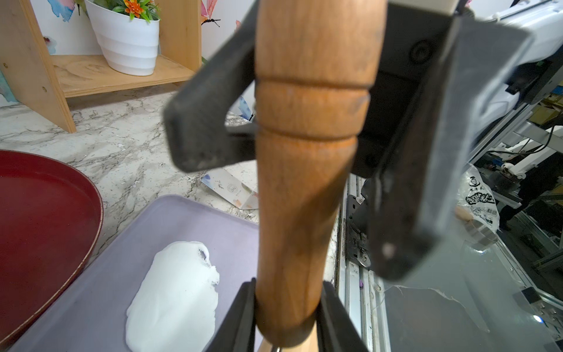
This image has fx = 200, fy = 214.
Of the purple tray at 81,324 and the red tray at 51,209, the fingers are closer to the purple tray.
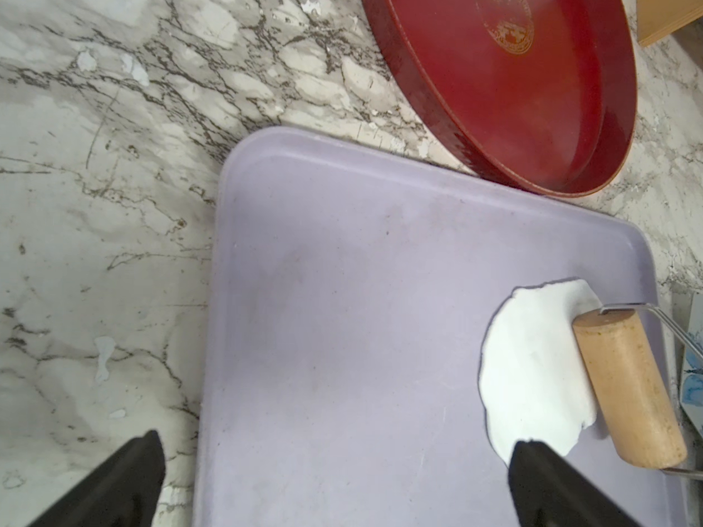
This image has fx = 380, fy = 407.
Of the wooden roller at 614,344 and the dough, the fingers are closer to the dough.
